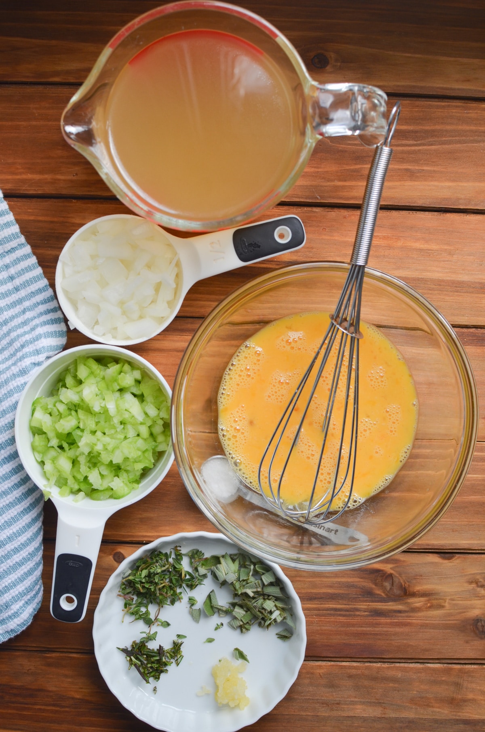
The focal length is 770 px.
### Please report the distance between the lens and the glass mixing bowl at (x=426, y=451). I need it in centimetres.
44.4 cm

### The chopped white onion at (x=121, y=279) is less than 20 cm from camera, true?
no

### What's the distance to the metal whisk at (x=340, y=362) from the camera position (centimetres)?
42.7 cm

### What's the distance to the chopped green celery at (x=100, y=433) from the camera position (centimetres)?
44.5 cm

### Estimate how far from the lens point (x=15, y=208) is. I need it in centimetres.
46.7 cm

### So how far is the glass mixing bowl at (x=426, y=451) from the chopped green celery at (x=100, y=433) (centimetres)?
18.8 cm

